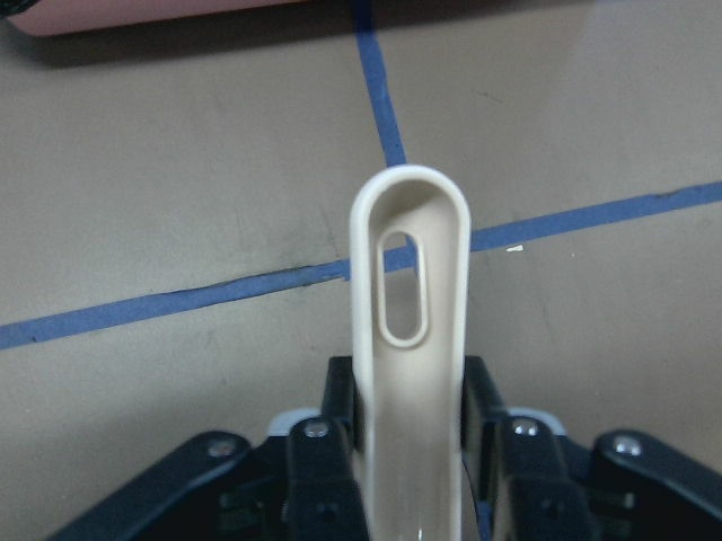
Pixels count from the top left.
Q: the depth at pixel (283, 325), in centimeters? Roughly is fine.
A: Approx. 23 cm.
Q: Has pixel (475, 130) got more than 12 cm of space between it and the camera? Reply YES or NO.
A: YES.
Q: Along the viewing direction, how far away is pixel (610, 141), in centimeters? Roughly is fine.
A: Approx. 26 cm.
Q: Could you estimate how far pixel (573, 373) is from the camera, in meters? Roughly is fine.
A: Approx. 0.24 m.
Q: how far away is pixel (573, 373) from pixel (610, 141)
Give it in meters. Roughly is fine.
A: Approx. 0.12 m.
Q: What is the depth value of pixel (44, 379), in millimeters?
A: Approx. 221 mm.
